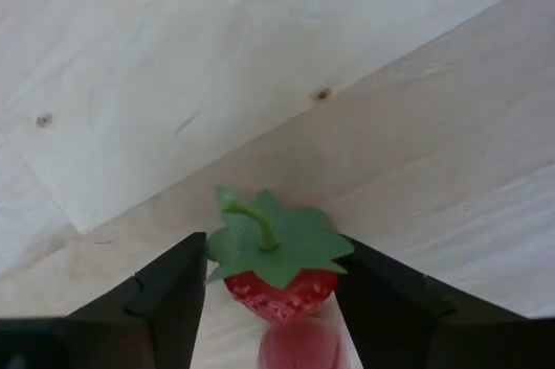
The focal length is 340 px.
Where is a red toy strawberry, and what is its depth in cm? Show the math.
Pixel: (274, 249)
Endpoints: (212, 234), (336, 281)
Size in pixels = √((336 − 212)² + (281 − 234)²) = 133 px
Real size ≈ 3.9 cm
Depth = focal length × real size / size in pixels = 340 × 3.9 / 133 = 10.0 cm
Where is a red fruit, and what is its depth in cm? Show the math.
Pixel: (282, 304)
Endpoints: (234, 298), (328, 295)
Size in pixels = √((328 − 234)² + (298 − 295)²) = 94 px
Real size ≈ 2.6 cm
Depth = focal length × real size / size in pixels = 340 × 2.6 / 94 = 9.4 cm
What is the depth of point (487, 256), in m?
0.10
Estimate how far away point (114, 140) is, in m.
0.11
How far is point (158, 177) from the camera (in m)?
0.11
